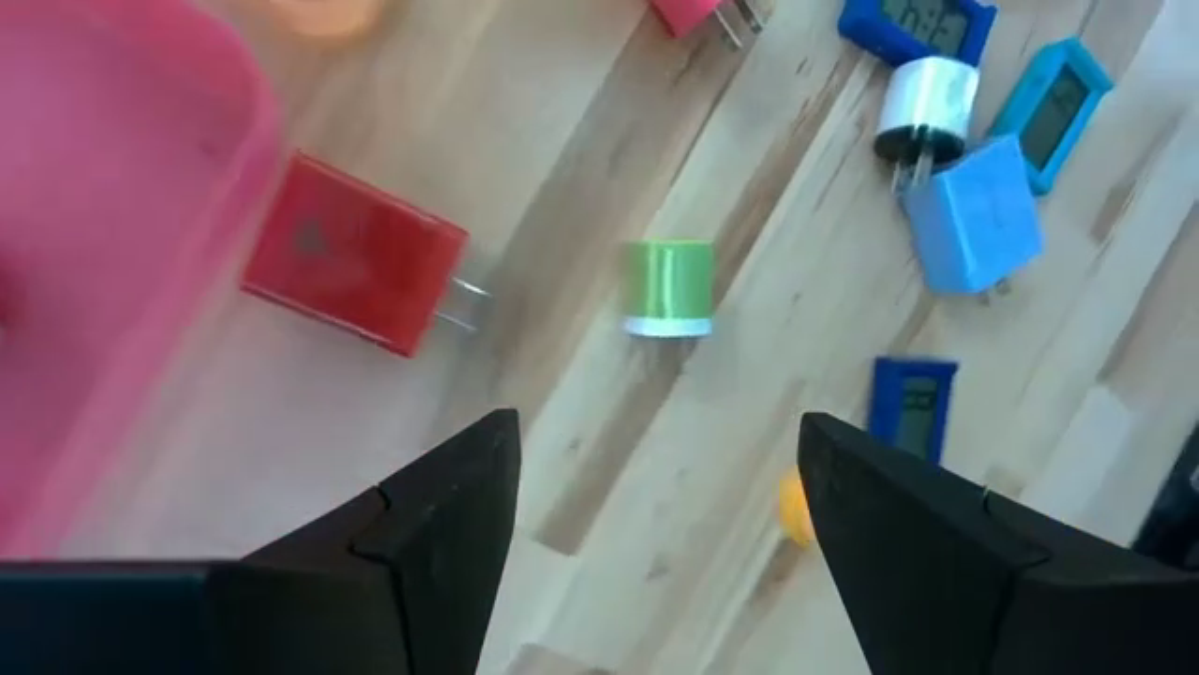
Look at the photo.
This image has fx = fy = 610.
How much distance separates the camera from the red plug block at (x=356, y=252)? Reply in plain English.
The red plug block at (x=356, y=252) lies at roughly 18.5 centimetres from the camera.
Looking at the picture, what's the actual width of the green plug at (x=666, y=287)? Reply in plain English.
The width of the green plug at (x=666, y=287) is 3.3 centimetres.
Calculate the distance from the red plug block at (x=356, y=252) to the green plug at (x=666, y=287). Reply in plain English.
The red plug block at (x=356, y=252) and the green plug at (x=666, y=287) are 10.2 centimetres apart.
